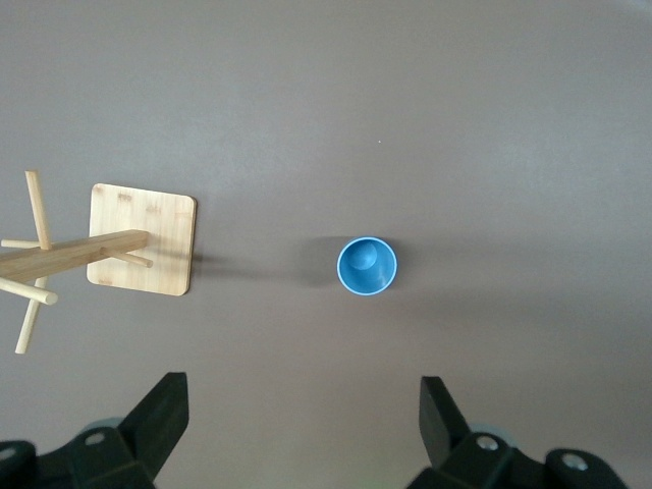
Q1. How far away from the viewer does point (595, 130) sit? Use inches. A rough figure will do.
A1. Around 24 in.

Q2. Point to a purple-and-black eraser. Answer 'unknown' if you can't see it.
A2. unknown

